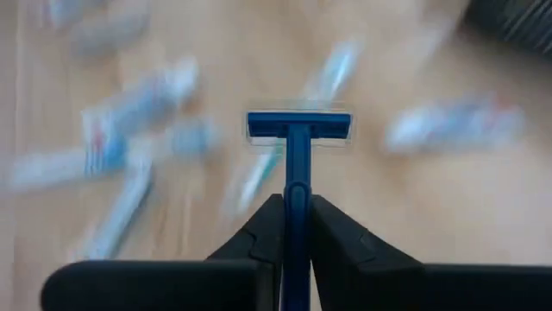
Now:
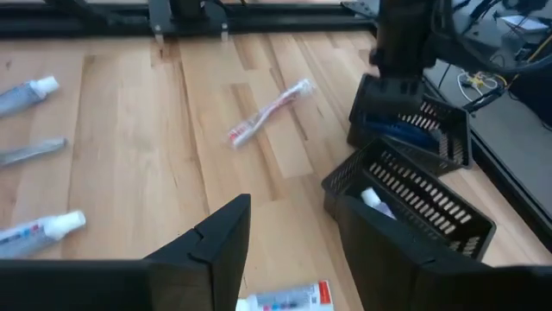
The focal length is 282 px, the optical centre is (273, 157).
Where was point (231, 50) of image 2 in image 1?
out of view
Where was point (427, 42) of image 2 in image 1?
moved
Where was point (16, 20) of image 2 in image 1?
out of view
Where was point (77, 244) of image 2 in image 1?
[196, 108]
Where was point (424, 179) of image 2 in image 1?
out of view
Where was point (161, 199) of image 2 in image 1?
[267, 55]
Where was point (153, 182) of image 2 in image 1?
[252, 42]
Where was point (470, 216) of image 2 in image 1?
out of view
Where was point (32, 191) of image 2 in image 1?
[131, 70]
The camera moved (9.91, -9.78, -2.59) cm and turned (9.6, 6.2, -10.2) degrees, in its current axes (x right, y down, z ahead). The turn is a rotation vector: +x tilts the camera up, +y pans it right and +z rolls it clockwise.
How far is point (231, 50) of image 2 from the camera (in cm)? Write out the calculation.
Same point in image 1: out of view, so can't triangulate
Estimated depth: about 47.4 cm
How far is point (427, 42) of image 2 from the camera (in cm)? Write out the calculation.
Same point in image 1: it moved, so can't triangulate
Estimated depth: about 28.2 cm
